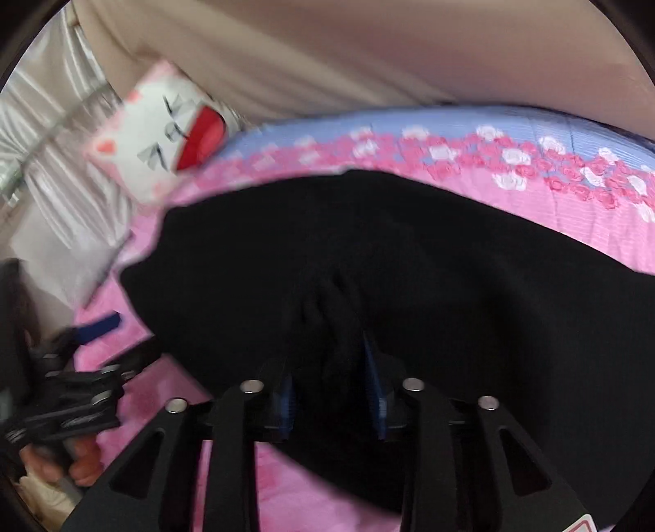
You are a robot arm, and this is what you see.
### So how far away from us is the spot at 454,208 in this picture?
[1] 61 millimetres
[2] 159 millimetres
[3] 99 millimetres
2

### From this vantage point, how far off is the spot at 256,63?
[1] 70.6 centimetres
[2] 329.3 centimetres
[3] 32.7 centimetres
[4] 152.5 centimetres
3

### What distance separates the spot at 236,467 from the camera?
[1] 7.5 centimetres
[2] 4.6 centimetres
2

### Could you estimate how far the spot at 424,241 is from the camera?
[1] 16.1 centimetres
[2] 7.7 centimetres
1

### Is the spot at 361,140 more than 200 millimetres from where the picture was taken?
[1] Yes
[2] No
1

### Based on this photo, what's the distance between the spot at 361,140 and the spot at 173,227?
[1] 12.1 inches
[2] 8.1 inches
1

